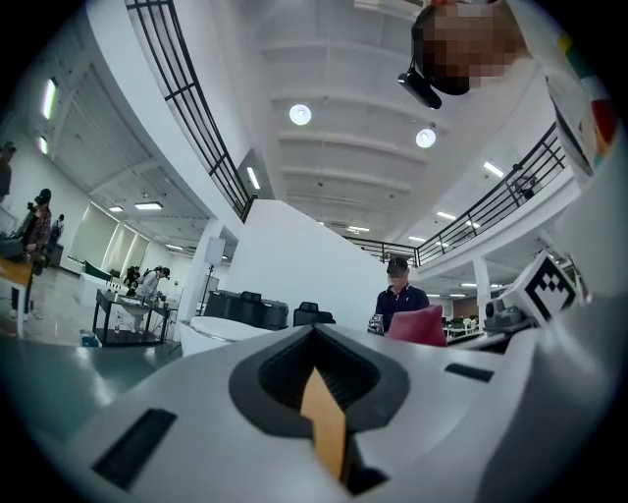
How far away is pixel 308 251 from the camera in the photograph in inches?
135.42

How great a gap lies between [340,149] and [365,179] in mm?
1636

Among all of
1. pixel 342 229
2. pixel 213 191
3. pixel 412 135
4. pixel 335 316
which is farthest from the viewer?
pixel 342 229

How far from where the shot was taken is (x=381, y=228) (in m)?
8.636

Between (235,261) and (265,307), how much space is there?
1.702m

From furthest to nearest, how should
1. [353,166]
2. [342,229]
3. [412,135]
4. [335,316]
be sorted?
1. [342,229]
2. [353,166]
3. [412,135]
4. [335,316]

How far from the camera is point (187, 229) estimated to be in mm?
3777

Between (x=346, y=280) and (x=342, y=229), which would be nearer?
(x=346, y=280)

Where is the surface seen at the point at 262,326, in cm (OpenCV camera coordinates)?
(-78.0, 113.8, 209.1)

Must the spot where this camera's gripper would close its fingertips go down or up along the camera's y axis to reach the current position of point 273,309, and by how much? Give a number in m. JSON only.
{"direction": "down", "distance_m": 0.847}

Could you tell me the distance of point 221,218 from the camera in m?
2.724

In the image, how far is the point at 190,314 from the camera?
2.016m

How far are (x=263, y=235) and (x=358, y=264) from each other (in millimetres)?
2413

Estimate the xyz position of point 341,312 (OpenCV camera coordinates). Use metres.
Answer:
(0.610, 1.263, 2.971)

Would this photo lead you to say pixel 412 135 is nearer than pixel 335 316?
No

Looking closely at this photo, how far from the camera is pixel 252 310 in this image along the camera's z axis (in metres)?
2.172

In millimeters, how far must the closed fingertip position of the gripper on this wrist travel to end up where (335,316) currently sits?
3134

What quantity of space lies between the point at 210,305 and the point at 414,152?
739.9 cm

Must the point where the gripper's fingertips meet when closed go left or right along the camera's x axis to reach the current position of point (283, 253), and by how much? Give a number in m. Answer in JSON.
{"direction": "left", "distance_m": 0.702}

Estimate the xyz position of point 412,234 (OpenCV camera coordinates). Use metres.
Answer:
(5.633, -1.064, 7.442)

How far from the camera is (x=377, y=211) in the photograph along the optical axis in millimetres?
7422

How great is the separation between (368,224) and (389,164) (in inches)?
158.61

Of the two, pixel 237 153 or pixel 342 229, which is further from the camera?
pixel 342 229

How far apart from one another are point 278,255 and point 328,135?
451.1 centimetres

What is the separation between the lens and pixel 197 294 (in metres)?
2.204

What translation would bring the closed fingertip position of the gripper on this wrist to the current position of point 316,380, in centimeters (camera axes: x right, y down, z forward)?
(0.7, 51.7, 43.2)

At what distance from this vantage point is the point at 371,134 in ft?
13.275
